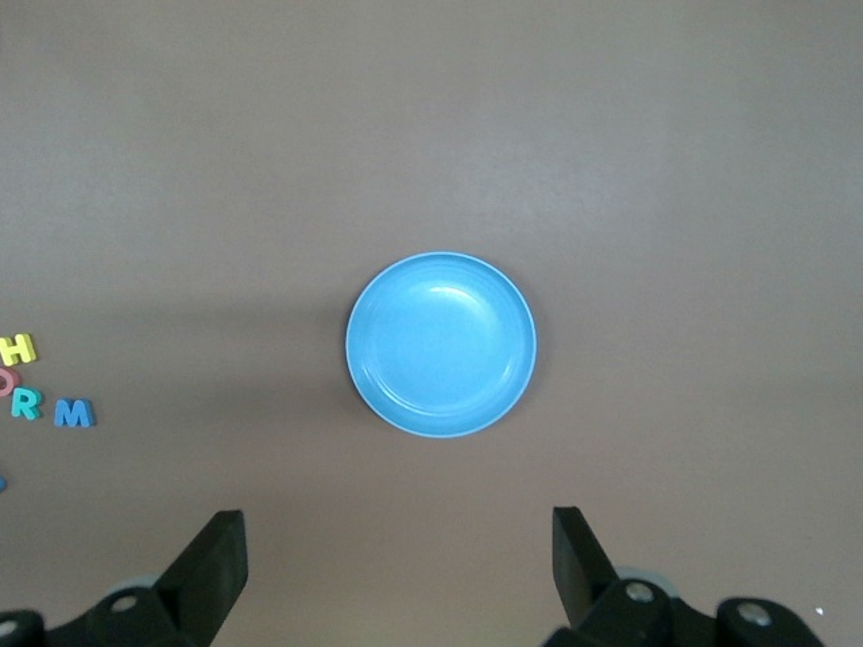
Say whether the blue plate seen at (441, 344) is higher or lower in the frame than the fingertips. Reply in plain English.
The blue plate seen at (441, 344) is higher in the frame.
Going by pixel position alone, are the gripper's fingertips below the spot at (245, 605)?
No.
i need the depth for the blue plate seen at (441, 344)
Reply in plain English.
0.57 meters from the camera.
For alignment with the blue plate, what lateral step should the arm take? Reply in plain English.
0.02 meters to the right, approximately.
